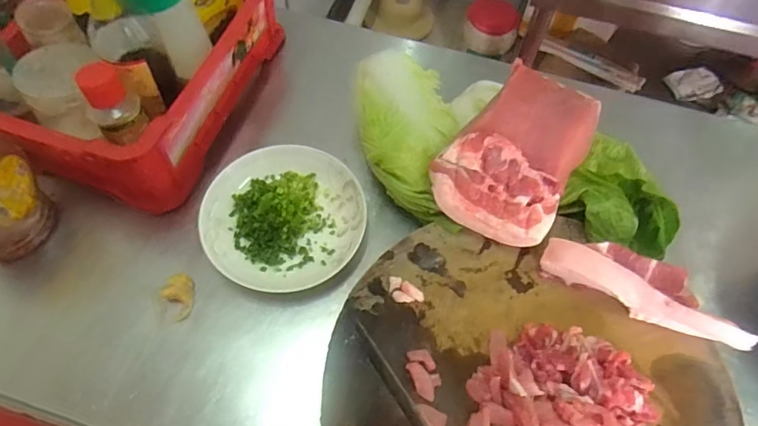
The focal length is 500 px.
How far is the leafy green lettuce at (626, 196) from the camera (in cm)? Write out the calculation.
Edge pixels: (571, 174), (677, 231)
Physical size ~ 12.9 cm
Size in the image = sqrt((677 - 571)**2 + (231 - 174)**2) = 120 px
Depth = focal length * physical size / size in the image = 500 * 12.9 / 120 = 53.8 cm
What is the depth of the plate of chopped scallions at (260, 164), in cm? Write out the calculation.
Edge pixels: (197, 218), (367, 218)
Physical size ~ 19.2 cm
Size in the image = 367 - 197 = 170 px
Depth = focal length * physical size / size in the image = 500 * 19.2 / 170 = 56.5 cm
